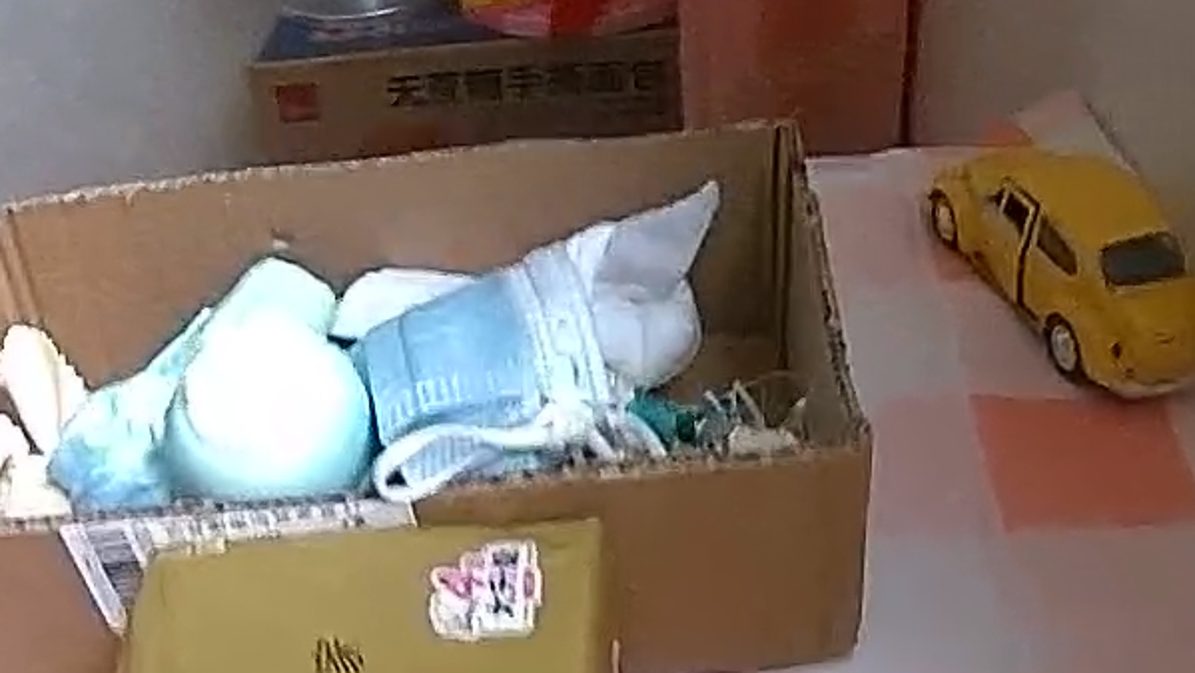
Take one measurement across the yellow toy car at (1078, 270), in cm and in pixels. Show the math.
True size ≈ 5.1 cm
Opposite edges: (1027, 318), (1154, 201)
Apparent size = sqrt((1154 - 1027)^2 + (318 - 201)^2) = 173 px
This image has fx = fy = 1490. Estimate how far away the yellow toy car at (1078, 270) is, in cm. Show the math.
Distance from the camera = focal length * true size / apparent size = 1490 * 5.1 / 173 = 43.9 cm
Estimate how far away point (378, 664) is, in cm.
25.7
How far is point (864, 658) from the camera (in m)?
0.34
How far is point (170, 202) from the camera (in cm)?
37.2
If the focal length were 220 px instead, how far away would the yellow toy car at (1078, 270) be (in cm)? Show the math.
Distance from the camera = focal length * true size / apparent size = 220 * 5.1 / 173 = 6.5 cm
